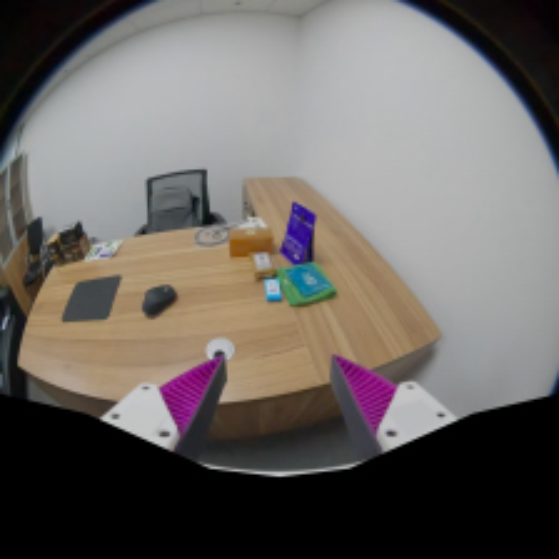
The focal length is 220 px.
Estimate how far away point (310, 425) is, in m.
1.001
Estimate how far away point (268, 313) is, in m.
0.589
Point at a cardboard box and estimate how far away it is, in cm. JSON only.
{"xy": [248, 243], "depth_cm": 73.9}
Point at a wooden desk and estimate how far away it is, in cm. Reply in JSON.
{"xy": [263, 353], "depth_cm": 49.5}
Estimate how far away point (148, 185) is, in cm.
114.7
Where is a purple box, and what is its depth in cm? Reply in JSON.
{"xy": [300, 233], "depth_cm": 70.5}
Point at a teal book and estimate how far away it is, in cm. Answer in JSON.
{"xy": [310, 288], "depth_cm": 63.0}
